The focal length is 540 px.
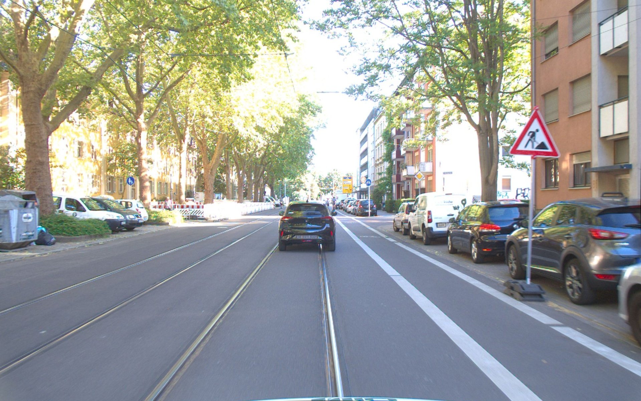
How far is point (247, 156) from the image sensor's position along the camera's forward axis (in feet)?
250

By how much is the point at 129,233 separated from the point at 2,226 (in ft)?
29.7

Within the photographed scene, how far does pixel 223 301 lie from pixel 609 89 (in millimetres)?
17847

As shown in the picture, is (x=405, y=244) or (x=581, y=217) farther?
(x=405, y=244)

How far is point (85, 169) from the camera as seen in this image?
169ft

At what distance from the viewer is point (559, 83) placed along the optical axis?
2384 cm

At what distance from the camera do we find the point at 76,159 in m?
49.8

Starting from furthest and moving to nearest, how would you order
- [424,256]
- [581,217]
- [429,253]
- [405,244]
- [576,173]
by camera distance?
[576,173]
[405,244]
[429,253]
[424,256]
[581,217]

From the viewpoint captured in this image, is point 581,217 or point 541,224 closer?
point 581,217

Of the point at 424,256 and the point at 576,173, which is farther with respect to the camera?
the point at 576,173

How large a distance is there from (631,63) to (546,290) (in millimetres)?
12331

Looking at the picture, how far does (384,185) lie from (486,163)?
46.9 metres

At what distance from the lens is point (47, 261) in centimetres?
1399

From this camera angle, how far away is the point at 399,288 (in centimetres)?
937

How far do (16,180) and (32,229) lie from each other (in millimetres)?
21319

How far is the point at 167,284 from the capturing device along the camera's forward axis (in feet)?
32.1

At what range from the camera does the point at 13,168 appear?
36518 mm

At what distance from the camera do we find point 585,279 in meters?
8.02

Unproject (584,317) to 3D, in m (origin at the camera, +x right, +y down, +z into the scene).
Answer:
(3.51, 1.55, 7.32)

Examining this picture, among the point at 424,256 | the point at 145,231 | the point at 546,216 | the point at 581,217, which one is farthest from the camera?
the point at 145,231

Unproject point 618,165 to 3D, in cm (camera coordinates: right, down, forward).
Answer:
(981, -102, 1809)

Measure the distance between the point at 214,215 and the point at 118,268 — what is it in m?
33.4

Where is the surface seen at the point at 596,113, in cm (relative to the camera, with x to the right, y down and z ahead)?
(1017, -298, 2024)
